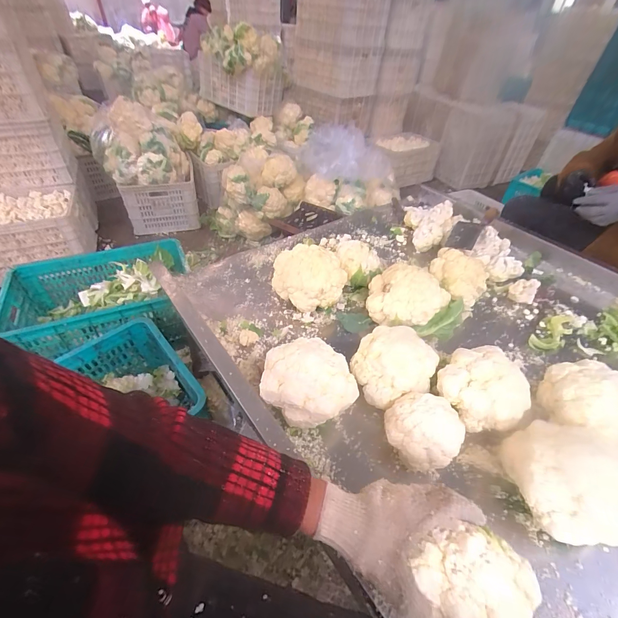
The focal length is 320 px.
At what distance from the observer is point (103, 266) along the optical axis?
3.605ft

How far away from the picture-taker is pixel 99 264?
110.0 cm

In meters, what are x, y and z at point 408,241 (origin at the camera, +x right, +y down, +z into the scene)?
(0.328, -0.223, 1.044)

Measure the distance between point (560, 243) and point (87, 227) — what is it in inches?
76.63

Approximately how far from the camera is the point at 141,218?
5.240ft

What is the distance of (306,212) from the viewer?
4.517 ft

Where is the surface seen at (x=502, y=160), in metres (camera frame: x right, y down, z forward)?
(1.251, -0.959, 2.052)

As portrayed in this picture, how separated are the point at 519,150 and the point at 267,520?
2.58 metres

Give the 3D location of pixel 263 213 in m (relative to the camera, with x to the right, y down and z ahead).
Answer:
(-0.219, -0.460, 1.520)

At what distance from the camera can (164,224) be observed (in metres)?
1.67

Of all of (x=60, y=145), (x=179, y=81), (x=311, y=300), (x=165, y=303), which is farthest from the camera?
(x=179, y=81)

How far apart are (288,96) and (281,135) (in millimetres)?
574

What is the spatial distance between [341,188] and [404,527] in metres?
1.33

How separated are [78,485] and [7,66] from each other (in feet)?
5.74

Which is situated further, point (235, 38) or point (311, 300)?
point (235, 38)

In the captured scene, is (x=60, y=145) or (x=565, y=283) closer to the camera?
(x=565, y=283)

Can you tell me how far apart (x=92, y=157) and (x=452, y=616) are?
2244mm

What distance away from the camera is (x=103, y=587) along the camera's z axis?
199mm

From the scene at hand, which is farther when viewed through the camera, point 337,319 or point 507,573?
point 337,319

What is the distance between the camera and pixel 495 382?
0.53 m

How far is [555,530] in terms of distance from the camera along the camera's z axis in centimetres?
43.8

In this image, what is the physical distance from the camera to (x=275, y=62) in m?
1.97

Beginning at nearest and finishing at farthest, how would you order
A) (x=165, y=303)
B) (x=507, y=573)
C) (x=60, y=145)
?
1. (x=507, y=573)
2. (x=165, y=303)
3. (x=60, y=145)
